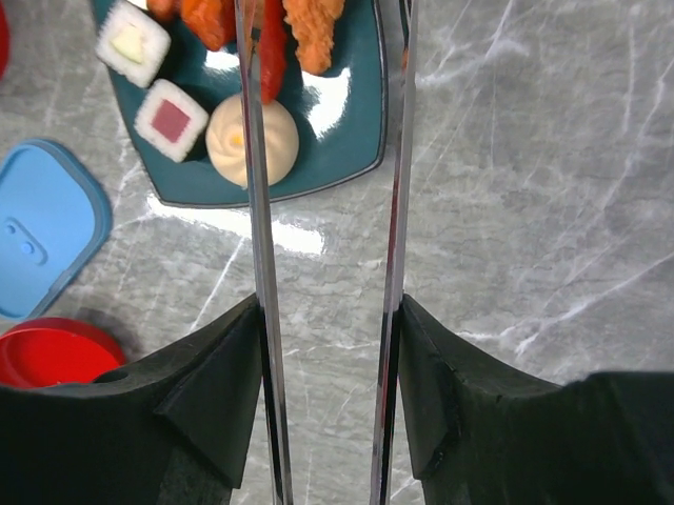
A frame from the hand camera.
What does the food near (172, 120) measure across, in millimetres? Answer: 42 millimetres.
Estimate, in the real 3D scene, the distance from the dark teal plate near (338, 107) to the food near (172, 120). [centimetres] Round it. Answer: 11 centimetres.
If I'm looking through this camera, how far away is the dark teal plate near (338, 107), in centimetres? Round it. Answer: 25 centimetres.
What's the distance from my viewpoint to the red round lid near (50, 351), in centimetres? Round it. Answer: 37 centimetres.
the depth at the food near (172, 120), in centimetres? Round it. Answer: 26 centimetres.
